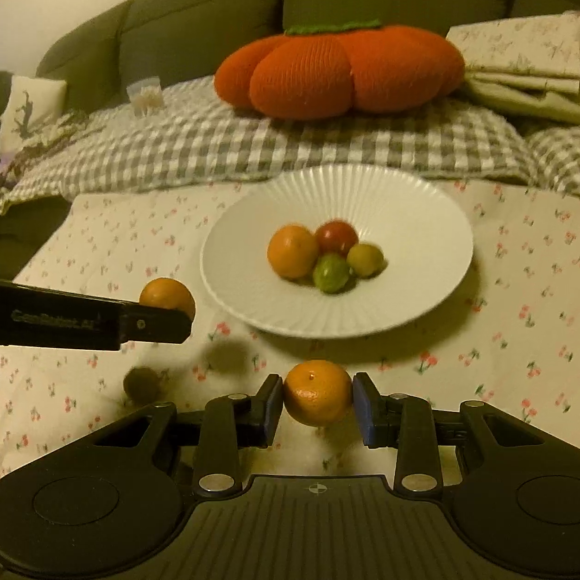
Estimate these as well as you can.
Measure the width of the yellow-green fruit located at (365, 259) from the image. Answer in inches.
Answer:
Close to 1.0 inches.
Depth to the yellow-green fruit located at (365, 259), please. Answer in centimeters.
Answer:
I'd estimate 25.9 centimeters.
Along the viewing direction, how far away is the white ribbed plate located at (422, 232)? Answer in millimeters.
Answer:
275 millimeters from the camera.
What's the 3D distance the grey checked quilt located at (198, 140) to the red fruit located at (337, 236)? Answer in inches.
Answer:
Around 11.3 inches.
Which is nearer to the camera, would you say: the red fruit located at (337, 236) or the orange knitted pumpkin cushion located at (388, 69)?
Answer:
Should be the red fruit.
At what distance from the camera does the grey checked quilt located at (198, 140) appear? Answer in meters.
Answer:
The camera is 0.418 meters from the grey checked quilt located at (198, 140).
